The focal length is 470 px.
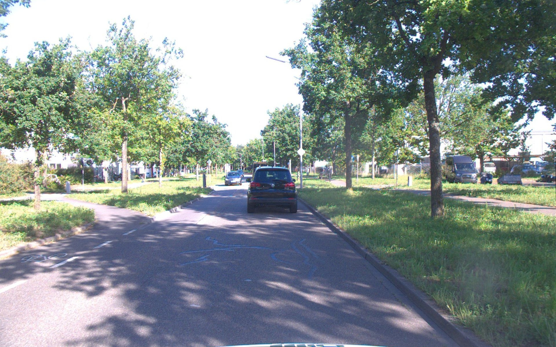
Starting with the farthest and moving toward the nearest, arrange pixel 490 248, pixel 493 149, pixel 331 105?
1. pixel 493 149
2. pixel 331 105
3. pixel 490 248

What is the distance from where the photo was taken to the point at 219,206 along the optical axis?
20.5 meters

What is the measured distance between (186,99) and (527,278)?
106 ft

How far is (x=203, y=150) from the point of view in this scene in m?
60.8

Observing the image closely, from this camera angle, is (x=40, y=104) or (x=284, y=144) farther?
(x=284, y=144)

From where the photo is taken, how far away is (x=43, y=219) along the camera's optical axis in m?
13.7

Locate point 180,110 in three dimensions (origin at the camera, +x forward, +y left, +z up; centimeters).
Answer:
(3503, 765, 433)

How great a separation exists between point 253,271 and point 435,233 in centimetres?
405

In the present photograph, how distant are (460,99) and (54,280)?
28.5 meters

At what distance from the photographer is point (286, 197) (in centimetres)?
1619

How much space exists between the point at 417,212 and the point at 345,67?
9.83 metres

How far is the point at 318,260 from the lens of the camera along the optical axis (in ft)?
26.5

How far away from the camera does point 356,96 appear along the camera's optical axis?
71.9ft

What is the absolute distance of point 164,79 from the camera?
2384 cm

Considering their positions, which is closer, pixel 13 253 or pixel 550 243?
pixel 550 243

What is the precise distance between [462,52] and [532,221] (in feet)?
15.1

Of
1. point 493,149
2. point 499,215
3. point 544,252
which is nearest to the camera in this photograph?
point 544,252

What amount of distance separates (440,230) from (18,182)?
27.3m

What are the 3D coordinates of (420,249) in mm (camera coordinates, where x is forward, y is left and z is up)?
(7684, -2267, -1235)

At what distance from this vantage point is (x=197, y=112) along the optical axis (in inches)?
2345

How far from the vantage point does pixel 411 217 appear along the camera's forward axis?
11998mm

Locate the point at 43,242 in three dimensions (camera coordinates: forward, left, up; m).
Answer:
(10.83, 5.54, -1.59)

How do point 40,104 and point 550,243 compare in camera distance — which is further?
point 40,104
